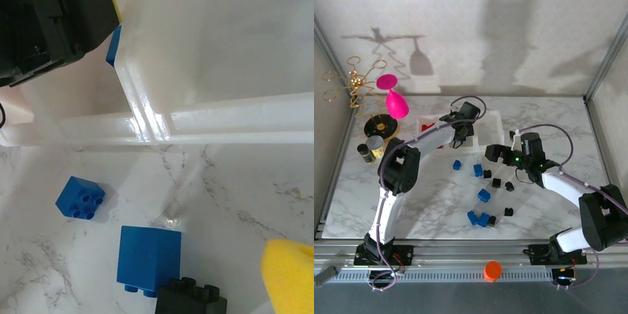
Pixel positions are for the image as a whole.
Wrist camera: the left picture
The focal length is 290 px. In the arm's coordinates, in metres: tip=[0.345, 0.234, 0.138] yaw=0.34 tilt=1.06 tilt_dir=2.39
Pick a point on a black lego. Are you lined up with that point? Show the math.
Black lego: at (191, 303)
Going straight down, the gripper lands at: (247, 266)
Error right in the image ≈ -0.025 m
Error up in the image ≈ -0.019 m
Image right, in the arm's axes = (cos(yaw), sin(yaw)) = (cos(0.34), sin(0.34)) = (0.943, 0.333)
Image up, in the arm's axes = (-sin(yaw), cos(yaw)) = (-0.333, 0.943)
Move = error right · image right + error up · image up = -0.025 · (0.943, 0.333) + (-0.019) · (-0.333, 0.943) = (-0.017, -0.026) m
Goal = tip + move = (0.345, 0.234) + (-0.017, -0.026) = (0.328, 0.208) m
Length of the move = √((-0.017)² + (-0.026)²) = 0.031 m
Lined up (within 0.02 m)? 0.031 ≥ 0.02, so no
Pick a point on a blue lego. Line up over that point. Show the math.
Blue lego: at (81, 198)
Going straight down, the gripper lands at: (247, 266)
Error right in the image ≈ -0.120 m
Error up in the image ≈ 0.056 m
Image right, in the arm's axes = (cos(yaw), sin(yaw)) = (cos(0.34), sin(0.34)) = (0.943, 0.333)
Image up, in the arm's axes = (-sin(yaw), cos(yaw)) = (-0.333, 0.943)
Move = error right · image right + error up · image up = -0.120 · (0.943, 0.333) + 0.056 · (-0.333, 0.943) = (-0.132, 0.013) m
Goal = tip + move = (0.345, 0.234) + (-0.132, 0.013) = (0.213, 0.247) m
Length of the move = √((-0.132)² + 0.013²) = 0.133 m
Already lined up (within 0.02 m)? 0.133 ≥ 0.02, so no
